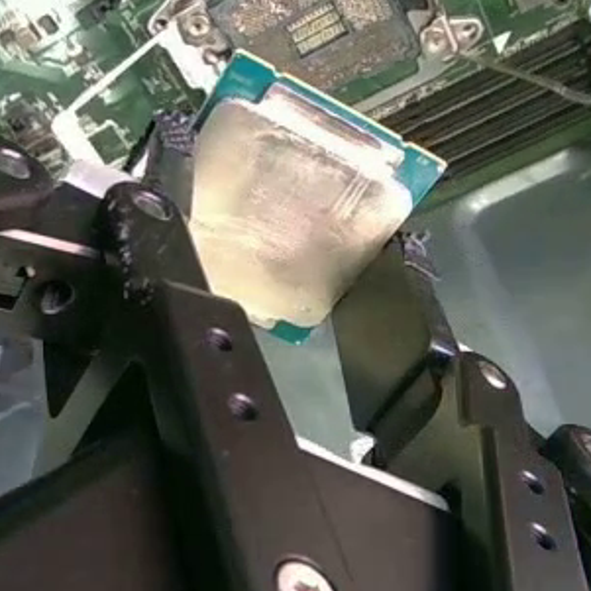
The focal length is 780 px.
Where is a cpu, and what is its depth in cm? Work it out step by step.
Position in the image: (301, 209)
Opposite edges: (191, 152), (374, 256)
Size in the image = √((374 - 191)² + (256 - 152)²) = 210 px
Real size ≈ 4.1 cm
Distance = focal length · real size / size in the image = 780 · 4.1 / 210 = 15.2 cm
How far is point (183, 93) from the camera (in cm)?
29.1
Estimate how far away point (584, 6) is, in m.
0.269
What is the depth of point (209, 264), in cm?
15.4
